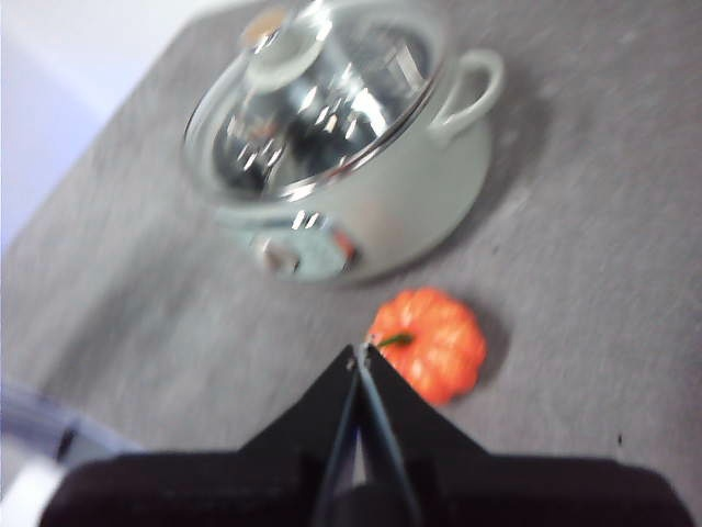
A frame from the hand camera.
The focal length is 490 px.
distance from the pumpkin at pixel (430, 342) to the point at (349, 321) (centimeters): 11.0
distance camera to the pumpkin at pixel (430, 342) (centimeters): 32.9
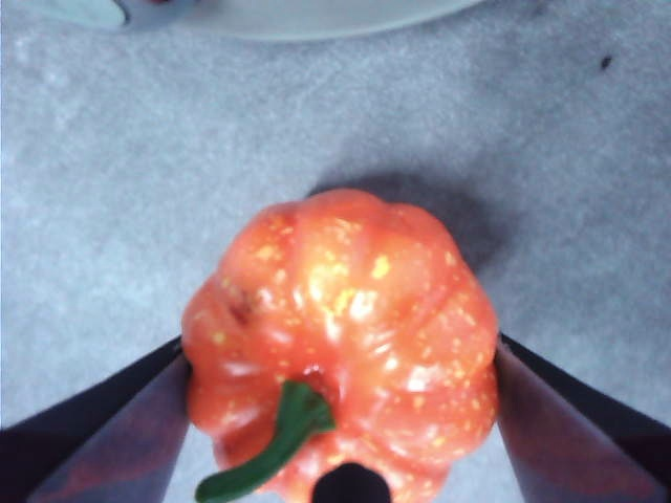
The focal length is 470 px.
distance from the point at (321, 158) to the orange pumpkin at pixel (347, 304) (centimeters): 7.0
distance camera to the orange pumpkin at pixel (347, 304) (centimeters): 9.0
